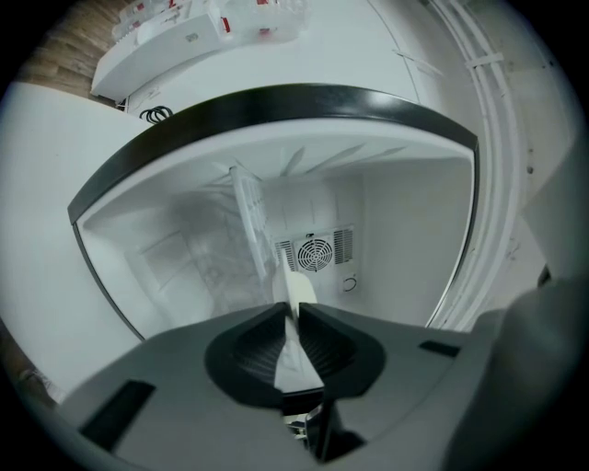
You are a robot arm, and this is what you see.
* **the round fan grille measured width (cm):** 7.9
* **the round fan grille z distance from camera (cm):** 30.1
